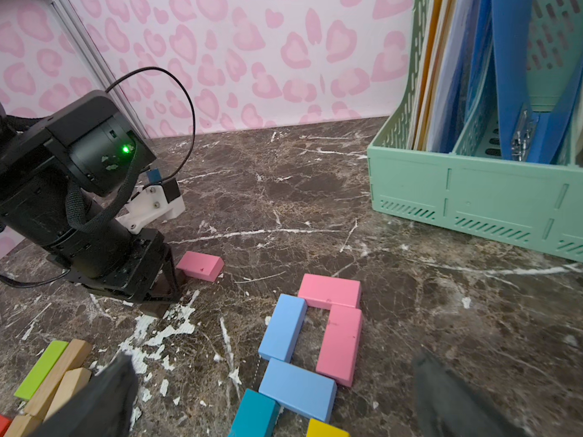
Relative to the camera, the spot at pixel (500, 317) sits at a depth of 257 mm.
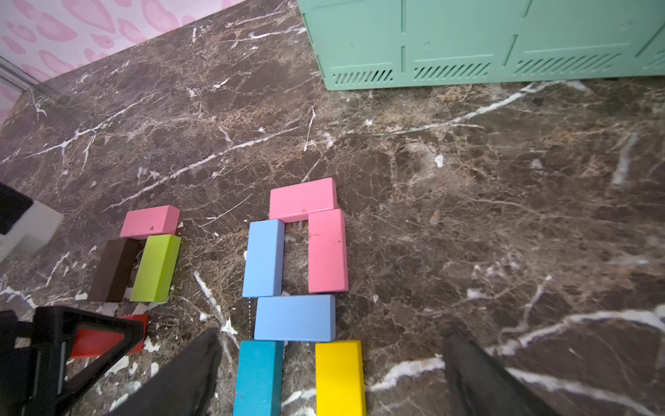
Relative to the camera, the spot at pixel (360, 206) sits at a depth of 206 mm.
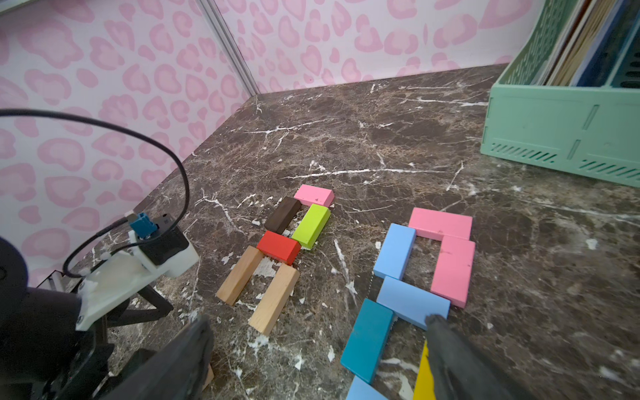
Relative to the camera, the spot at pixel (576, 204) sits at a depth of 228 mm.
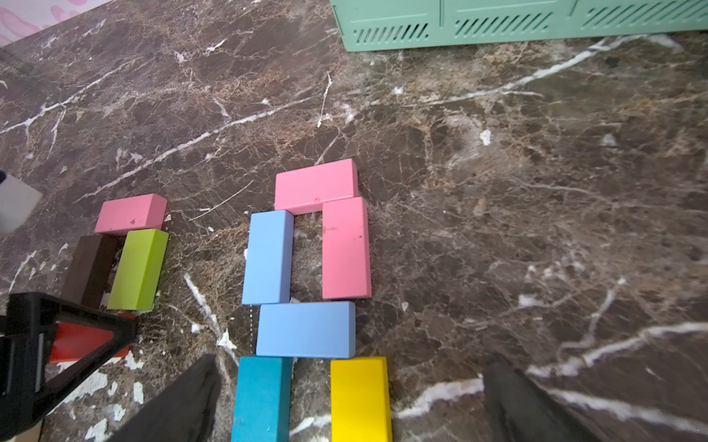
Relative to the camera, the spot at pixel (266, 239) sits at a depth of 195 mm.
